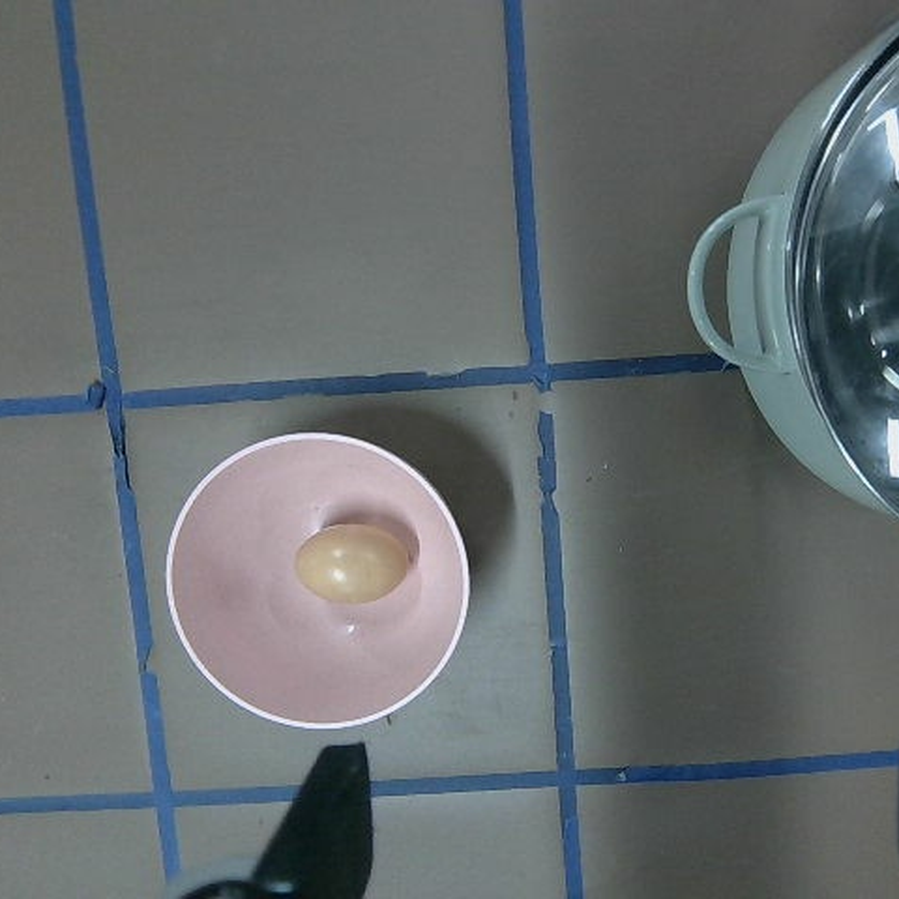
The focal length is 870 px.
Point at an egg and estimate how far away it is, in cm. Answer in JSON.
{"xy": [351, 562], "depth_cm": 45.2}
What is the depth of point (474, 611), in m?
0.496
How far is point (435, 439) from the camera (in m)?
0.484
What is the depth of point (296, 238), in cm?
47.0
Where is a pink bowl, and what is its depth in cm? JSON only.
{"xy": [304, 660], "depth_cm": 47.0}
